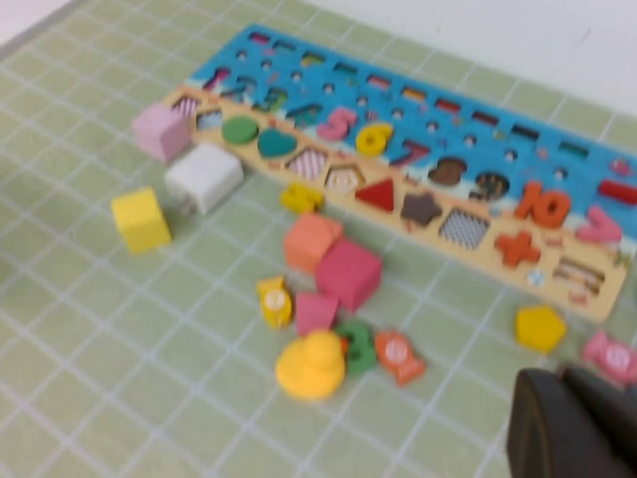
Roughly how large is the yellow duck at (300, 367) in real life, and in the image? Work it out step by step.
True span ≈ 4.9 cm
Opposite edges: (276, 372), (344, 360)
Apparent span = √((344 - 276)² + (372 - 360)²) = 69 px
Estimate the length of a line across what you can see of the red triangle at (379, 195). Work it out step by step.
True span ≈ 3.2 cm
Opposite edges: (355, 195), (393, 195)
Apparent span = 393 - 355 = 38 px
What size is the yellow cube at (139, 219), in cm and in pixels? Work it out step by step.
True span ≈ 4.7 cm
Opposite edges: (131, 193), (149, 249)
Apparent span = √((149 - 131)² + (249 - 193)²) = 59 px
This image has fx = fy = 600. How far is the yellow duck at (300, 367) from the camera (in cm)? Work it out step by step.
Depth = focal length · true span / apparent span = 600 · 4.9 / 69 = 42.6 cm
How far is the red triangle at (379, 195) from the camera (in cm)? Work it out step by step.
Depth = focal length · true span / apparent span = 600 · 3.2 / 38 = 50.5 cm
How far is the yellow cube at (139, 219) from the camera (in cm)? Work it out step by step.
Depth = focal length · true span / apparent span = 600 · 4.7 / 59 = 47.8 cm
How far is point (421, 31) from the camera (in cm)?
62.0
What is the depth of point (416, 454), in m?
0.39
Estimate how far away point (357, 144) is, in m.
0.54
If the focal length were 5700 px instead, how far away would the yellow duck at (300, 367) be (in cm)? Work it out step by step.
Depth = focal length · true span / apparent span = 5700 · 4.9 / 69 = 404.8 cm
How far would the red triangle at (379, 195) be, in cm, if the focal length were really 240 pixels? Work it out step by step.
Depth = focal length · true span / apparent span = 240 · 3.2 / 38 = 20.2 cm
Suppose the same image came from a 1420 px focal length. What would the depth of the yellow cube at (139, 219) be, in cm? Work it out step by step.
Depth = focal length · true span / apparent span = 1420 · 4.7 / 59 = 113.1 cm
